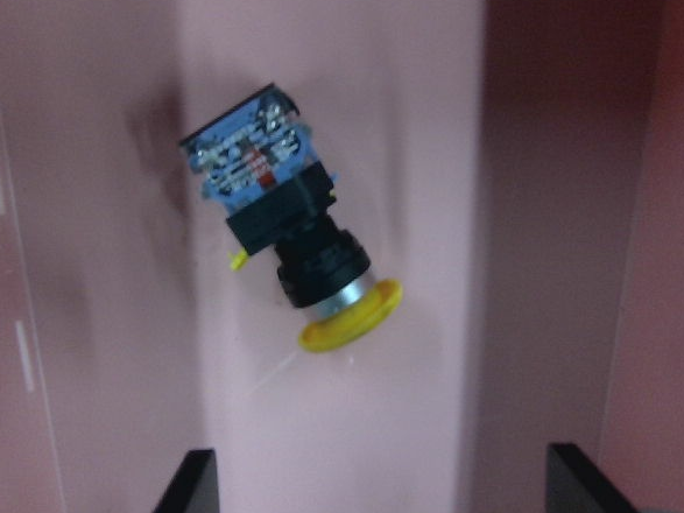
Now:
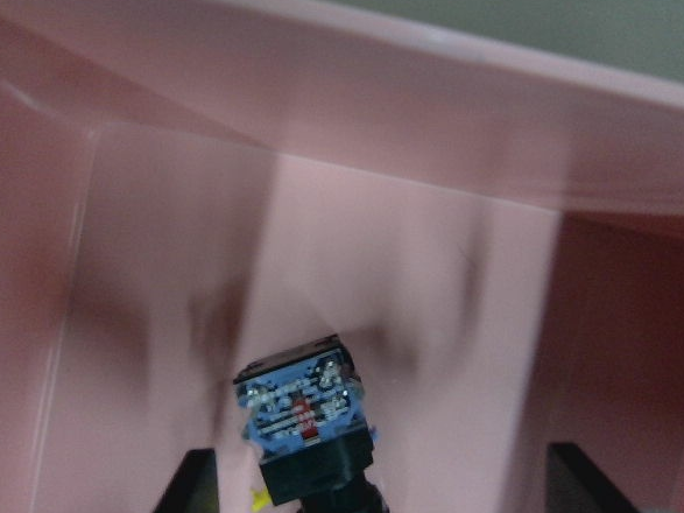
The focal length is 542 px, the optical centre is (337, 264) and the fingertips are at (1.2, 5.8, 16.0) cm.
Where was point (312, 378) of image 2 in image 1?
[256, 122]
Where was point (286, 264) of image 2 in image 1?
[209, 34]
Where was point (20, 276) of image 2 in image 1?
out of view
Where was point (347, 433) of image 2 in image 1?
[303, 170]
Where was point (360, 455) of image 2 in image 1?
[320, 192]
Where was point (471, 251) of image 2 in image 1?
out of view
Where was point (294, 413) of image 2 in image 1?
[246, 161]
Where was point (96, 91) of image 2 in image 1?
out of view
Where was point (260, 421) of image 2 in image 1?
[216, 178]
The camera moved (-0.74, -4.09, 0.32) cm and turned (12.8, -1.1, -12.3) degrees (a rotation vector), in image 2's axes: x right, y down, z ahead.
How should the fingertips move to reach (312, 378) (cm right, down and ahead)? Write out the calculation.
Match in image 1: (256, 122)
Lens distortion: small
With the camera's turn undone = (256, 122) rotated by (-12.8, 1.1, 12.3) degrees = (287, 233)
Shift in y = 233 - 378 = -145 px
Pixels from centre = 233 - 264 = -31 px
Depth = (focal length * move down - pixels from centre * move ahead) / shift = (542 * (-4.09) - (-31) * 0.32) / (-145) = (-2216.78 - (-9.92)) / (-145) = -2206.86 / (-145) = 15.2 cm
Right of the camera = (x - centre x) * depth / focal length = (312 - 337) * 15.2 / 542 = -0.7 cm
Down from the camera = (y - centre y) * depth / focal length = (378 - 264) * 15.2 / 542 = 3.2 cm
Offset = (right, down, depth) - fingertips = (-0.7, 3.2, 15.2) - (1.2, 5.8, 16.0) = (-1.9, -2.6, -0.8) cm
Between the fingers? no
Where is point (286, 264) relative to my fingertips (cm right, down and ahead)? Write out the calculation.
Match in image 1: (209, 34)
Lens distortion: small
With the camera's turn undone = (209, 34) rotated by (-12.8, 1.1, 12.3) degrees = (264, 147)
Shift in y = 147 - 264 = -117 px
Pixels from centre = 147 - 264 = -117 px
Depth = (focal length * move down - pixels from centre * move ahead) / shift = (542 * (-4.09) - (-117) * 0.32) / (-117) = (-2216.78 - (-37.44)) / (-117) = -2179.34 / (-117) = 18.6 cm
Right of the camera = (x - centre x) * depth / focal length = (286 - 337) * 18.6 / 542 = -1.8 cm
Down from the camera = (y - centre y) * depth / focal length = (264 - 264) * 18.6 / 542 = 0.0 cm
Offset = (right, down, depth) - fingertips = (-1.8, 0.0, 18.6) - (1.2, 5.8, 16.0) = (-3.0, -5.8, 2.6) cm
Between the fingers? no
